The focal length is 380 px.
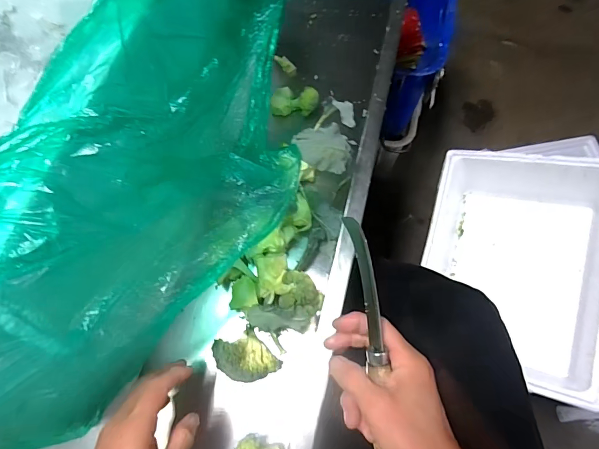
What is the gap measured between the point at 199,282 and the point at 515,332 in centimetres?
108.6

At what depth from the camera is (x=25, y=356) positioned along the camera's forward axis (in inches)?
9.44

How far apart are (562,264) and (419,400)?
1.04m

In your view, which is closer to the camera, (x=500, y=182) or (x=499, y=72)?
(x=500, y=182)

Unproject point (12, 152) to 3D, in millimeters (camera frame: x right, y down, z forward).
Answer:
(-177, -44, 237)

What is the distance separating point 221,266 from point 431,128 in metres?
1.34

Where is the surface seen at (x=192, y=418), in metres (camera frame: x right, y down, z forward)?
(-0.101, 0.184, 0.359)

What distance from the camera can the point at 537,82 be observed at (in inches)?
59.98

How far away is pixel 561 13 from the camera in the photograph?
1578 millimetres

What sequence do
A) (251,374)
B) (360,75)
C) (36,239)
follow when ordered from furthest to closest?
(360,75) → (251,374) → (36,239)

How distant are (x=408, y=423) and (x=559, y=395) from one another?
28.58 inches

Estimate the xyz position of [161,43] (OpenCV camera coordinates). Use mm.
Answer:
(-116, -154, 323)

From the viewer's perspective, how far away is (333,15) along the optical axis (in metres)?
0.62

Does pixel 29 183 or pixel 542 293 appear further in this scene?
pixel 542 293

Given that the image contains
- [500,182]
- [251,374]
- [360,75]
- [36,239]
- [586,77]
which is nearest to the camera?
[36,239]

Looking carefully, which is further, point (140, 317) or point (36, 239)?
point (140, 317)

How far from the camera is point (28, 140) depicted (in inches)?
9.41

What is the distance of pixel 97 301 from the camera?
27.7 centimetres

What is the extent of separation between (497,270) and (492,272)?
0.058 feet

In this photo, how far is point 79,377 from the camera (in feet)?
0.98

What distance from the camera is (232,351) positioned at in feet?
1.34

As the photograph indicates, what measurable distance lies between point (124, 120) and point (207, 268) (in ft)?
0.47

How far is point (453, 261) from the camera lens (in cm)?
119.3
